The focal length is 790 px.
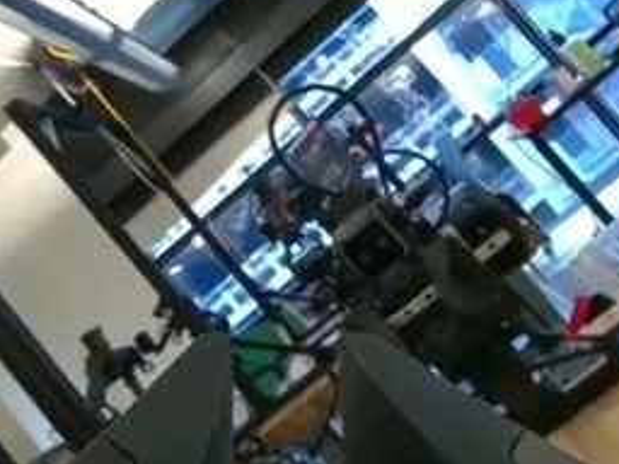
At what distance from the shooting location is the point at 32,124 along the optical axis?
211.6 cm

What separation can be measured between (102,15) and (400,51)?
179.4 centimetres

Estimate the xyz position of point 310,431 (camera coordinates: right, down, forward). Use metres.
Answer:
(-0.002, 0.456, 1.803)

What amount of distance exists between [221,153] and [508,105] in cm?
164.6

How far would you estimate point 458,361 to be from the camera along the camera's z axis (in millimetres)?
758

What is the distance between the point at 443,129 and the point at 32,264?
2.40 metres

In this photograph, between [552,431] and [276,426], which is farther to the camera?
[276,426]

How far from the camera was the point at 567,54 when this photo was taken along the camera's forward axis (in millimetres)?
4418

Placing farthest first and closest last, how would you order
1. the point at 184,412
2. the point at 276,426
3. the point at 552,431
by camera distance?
the point at 276,426 > the point at 552,431 > the point at 184,412

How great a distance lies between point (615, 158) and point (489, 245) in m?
4.09

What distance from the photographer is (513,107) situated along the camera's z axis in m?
4.50

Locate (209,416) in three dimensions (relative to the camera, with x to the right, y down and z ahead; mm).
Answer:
(-10, 19, 79)

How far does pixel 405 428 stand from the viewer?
8.1 cm

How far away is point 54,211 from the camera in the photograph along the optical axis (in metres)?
3.58

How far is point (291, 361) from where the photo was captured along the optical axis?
2057mm

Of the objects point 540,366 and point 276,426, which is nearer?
point 540,366

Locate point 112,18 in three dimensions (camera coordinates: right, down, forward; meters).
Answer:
(-0.944, -1.020, 3.695)

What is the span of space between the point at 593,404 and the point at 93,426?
46.9cm

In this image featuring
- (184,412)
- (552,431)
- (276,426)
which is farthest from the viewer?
(276,426)

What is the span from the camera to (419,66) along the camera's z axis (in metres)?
4.61

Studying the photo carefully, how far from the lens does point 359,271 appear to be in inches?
24.71

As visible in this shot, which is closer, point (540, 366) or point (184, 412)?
point (184, 412)

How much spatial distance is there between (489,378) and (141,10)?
346.6 centimetres
